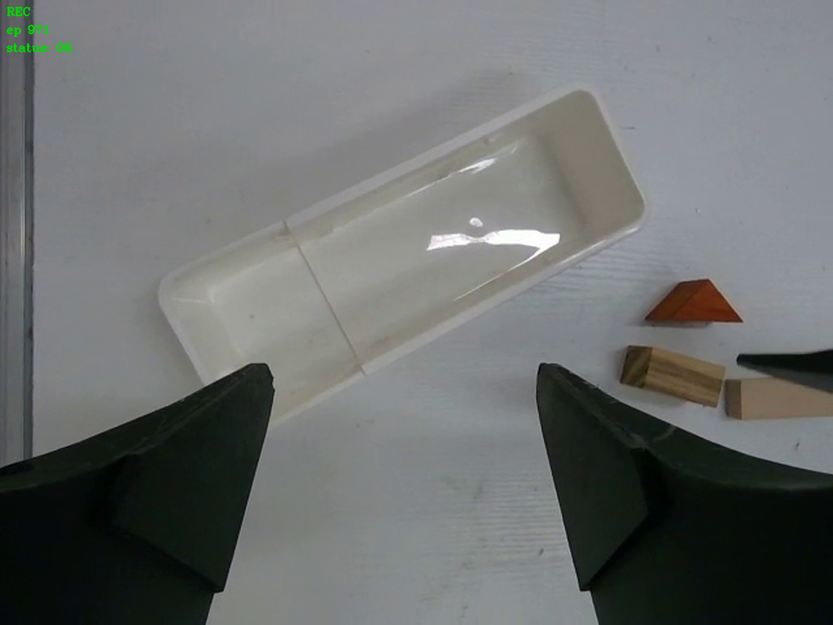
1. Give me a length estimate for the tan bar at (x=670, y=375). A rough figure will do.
Approximately 67 mm.
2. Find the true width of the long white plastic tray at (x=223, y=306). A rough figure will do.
It measures about 95 mm.
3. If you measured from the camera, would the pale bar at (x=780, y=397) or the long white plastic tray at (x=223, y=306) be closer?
The long white plastic tray is nearer the lens.
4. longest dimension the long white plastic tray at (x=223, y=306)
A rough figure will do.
Best guess, 276 mm.
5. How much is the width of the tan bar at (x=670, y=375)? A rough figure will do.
Looks like 29 mm.
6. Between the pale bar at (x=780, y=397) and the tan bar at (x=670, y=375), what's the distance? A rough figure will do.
It comes to 105 mm.
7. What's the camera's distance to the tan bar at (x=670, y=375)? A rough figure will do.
The tan bar at (x=670, y=375) sits about 346 mm away.
